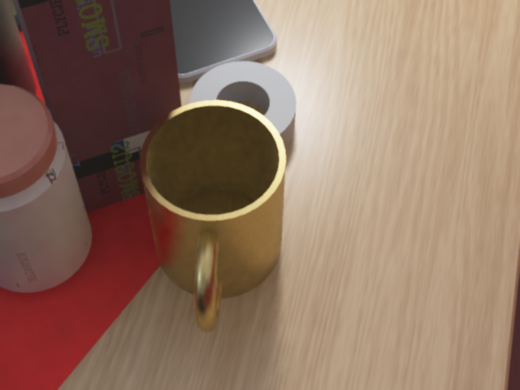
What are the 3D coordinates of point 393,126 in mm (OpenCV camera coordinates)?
(81, -42, 549)

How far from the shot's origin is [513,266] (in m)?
0.498

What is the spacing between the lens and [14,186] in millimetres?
404

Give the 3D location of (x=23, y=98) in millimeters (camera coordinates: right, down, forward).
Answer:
(-111, -45, 421)

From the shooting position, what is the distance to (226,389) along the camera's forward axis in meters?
0.460

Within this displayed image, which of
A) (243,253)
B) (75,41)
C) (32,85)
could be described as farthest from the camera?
(32,85)

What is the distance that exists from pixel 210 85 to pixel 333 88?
0.260 ft

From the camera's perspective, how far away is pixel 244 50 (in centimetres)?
57.0

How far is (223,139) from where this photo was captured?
476 millimetres

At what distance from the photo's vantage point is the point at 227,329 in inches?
18.79

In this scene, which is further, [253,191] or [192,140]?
[253,191]

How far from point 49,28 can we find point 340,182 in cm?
20.5

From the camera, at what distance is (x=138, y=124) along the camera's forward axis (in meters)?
0.467

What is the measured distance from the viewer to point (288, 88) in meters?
0.539

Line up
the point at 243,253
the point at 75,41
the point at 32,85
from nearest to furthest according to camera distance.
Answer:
the point at 75,41
the point at 243,253
the point at 32,85

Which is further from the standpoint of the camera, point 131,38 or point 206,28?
point 206,28

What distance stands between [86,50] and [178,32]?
0.575ft

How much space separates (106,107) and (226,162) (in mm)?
79

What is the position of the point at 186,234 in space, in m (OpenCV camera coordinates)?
(-0.035, 0.019, 0.431)

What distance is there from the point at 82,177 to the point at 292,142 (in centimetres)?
13.1

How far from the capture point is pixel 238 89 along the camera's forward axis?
1.799 feet

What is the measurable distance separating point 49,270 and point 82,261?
0.080 feet

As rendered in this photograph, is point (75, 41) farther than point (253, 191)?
No
